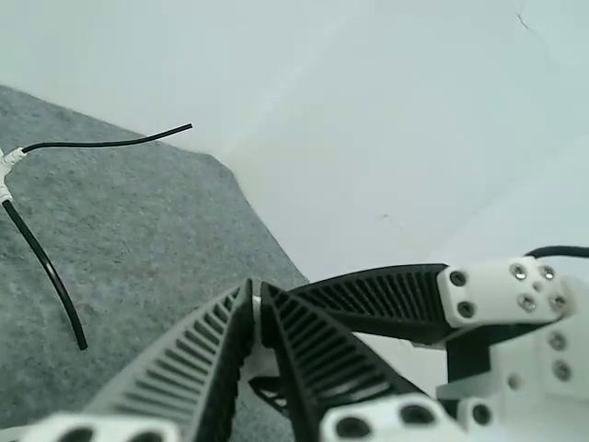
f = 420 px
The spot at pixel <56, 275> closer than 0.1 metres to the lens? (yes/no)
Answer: no
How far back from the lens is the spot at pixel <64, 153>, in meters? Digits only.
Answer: 0.305
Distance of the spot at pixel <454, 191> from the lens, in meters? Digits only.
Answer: 0.534
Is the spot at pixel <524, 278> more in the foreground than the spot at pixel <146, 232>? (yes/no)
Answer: yes
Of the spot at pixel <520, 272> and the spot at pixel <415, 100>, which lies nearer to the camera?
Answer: spot at pixel <520, 272>
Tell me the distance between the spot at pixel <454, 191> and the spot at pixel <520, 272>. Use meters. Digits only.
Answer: 0.417
